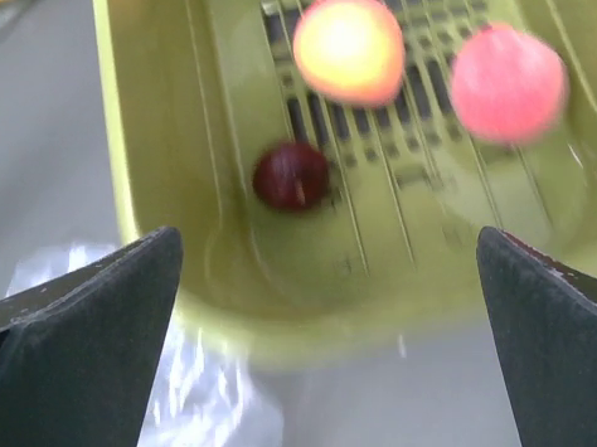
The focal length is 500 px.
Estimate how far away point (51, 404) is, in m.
0.081
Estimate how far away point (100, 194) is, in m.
0.398
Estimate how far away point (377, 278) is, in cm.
34.0
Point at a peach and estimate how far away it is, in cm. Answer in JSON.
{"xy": [348, 37], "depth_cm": 31.2}
